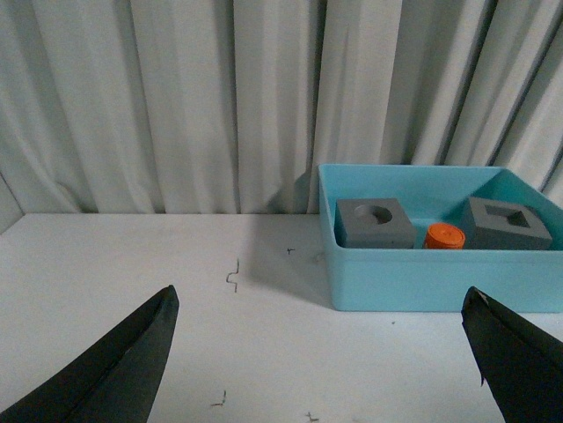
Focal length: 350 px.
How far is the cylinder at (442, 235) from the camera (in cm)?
44.2
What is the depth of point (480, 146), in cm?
57.1
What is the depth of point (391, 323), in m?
0.429
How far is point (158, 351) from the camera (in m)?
0.087
